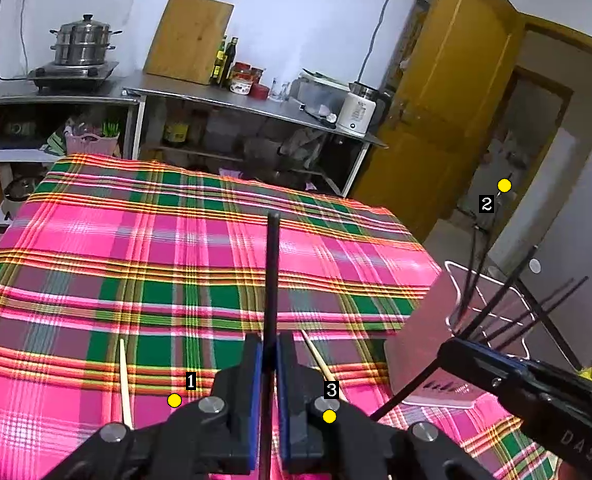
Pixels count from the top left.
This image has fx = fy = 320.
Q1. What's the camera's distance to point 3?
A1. Estimated at 0.071 metres.

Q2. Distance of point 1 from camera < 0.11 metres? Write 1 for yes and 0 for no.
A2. 0

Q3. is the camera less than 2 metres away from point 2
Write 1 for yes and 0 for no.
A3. 0

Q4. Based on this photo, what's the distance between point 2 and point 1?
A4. Roughly 4.388 metres.

